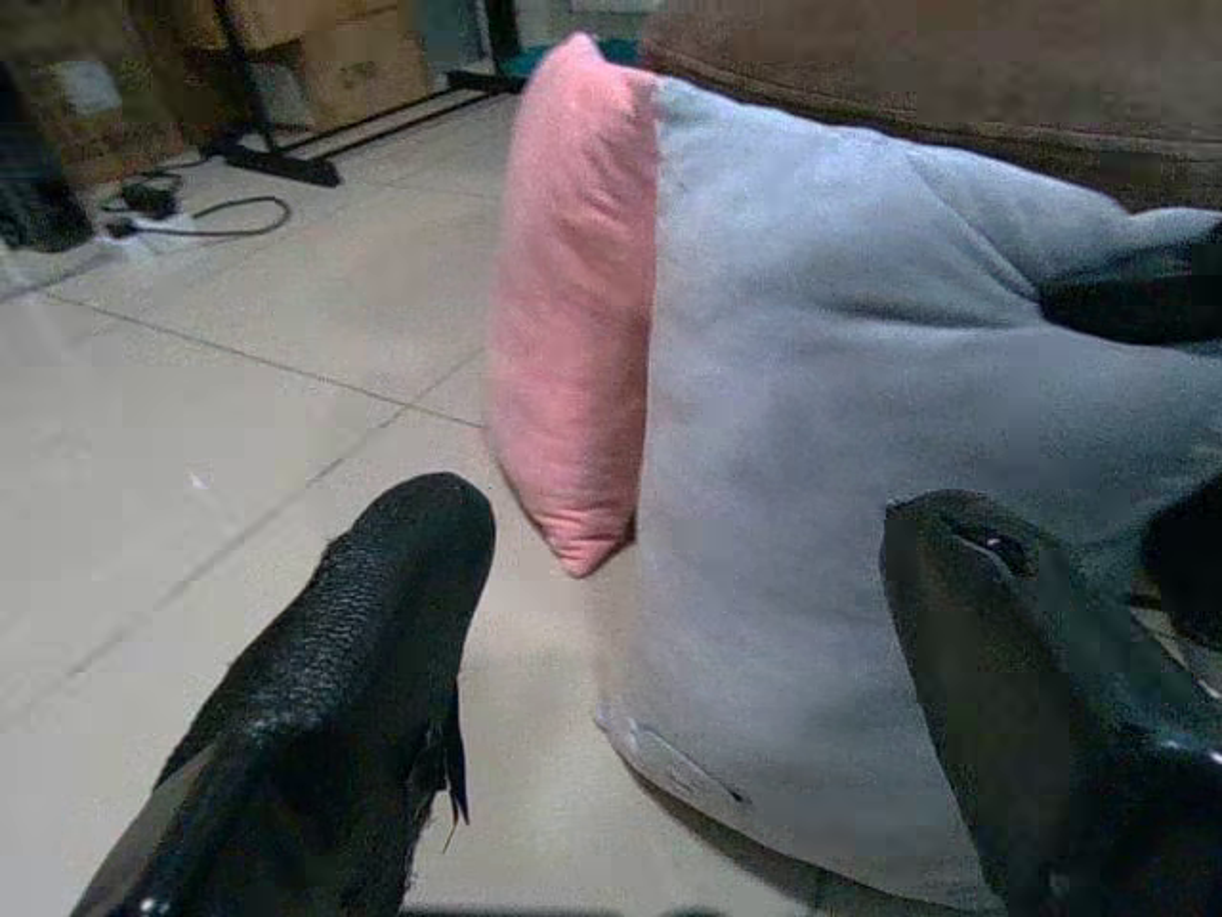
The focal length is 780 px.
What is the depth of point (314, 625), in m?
0.066
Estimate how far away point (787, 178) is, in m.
0.289
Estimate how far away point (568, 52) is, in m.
0.557
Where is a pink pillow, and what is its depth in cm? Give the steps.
Location: (575, 281)
Edge pixels: (554, 551), (591, 40)
Size in the image = √((591 - 554)² + (551 - 40)²) = 512 px
Actual size ≈ 39.0 cm
Distance from the camera = focal length × actual size / size in the image = 780 × 39.0 / 512 = 59.4 cm
